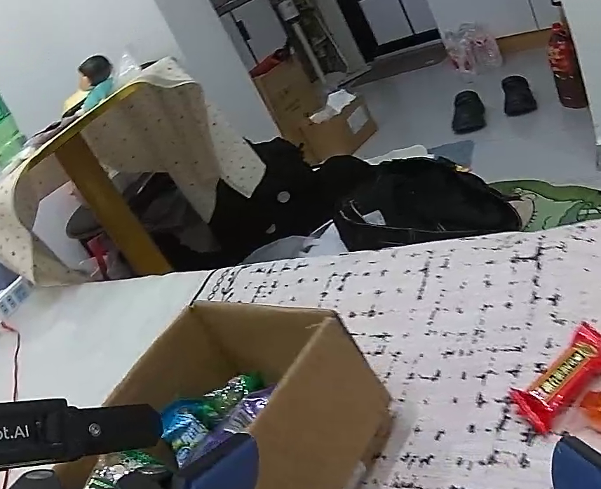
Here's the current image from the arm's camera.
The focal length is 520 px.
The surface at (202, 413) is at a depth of 371 millimeters.
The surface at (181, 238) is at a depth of 1739 millimeters.
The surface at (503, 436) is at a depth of 274 millimeters.
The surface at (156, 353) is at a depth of 382 millimeters.
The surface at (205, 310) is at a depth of 395 millimeters.
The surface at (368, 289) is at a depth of 461 millimeters.
